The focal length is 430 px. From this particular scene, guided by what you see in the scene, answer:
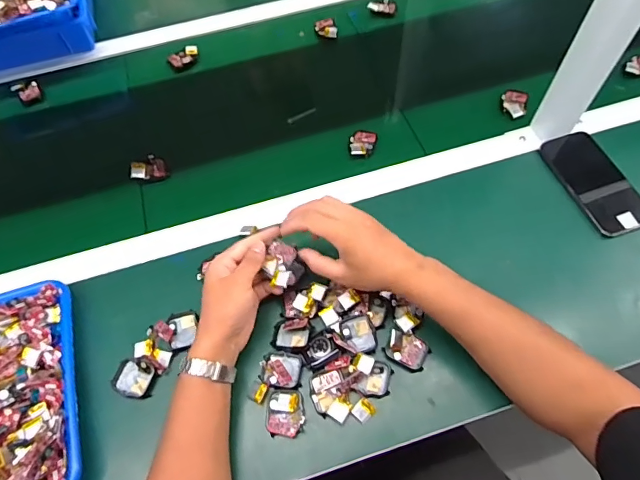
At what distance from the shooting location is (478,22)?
896mm

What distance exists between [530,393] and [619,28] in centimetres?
39.6

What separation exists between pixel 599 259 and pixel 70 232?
77.9 cm

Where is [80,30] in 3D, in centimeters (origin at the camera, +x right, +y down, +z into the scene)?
(-39.6, -34.6, 71.3)

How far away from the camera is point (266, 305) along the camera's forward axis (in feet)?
1.673

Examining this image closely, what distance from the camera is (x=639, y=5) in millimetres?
438

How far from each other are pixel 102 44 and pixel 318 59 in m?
0.580

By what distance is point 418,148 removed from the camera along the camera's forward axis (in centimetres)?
62.7

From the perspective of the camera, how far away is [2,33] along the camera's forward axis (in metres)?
0.665

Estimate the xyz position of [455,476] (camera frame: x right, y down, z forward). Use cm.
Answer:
(19.2, 33.4, 61.0)

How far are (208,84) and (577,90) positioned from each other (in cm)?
97.4

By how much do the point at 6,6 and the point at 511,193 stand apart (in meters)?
0.797

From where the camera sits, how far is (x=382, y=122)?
641 millimetres

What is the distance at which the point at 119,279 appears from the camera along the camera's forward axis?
534mm

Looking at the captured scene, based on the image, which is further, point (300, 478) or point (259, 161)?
point (259, 161)

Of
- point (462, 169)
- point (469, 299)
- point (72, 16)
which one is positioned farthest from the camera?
point (72, 16)

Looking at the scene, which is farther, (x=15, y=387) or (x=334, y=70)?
(x=334, y=70)

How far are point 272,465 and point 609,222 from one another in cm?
49.0

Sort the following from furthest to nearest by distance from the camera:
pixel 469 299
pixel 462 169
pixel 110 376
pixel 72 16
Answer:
1. pixel 72 16
2. pixel 462 169
3. pixel 110 376
4. pixel 469 299

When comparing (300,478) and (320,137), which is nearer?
(300,478)

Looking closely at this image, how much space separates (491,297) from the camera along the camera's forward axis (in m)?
0.435

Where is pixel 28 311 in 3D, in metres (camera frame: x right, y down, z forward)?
(-0.338, 0.083, 0.500)

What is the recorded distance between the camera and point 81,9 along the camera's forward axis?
2.308ft
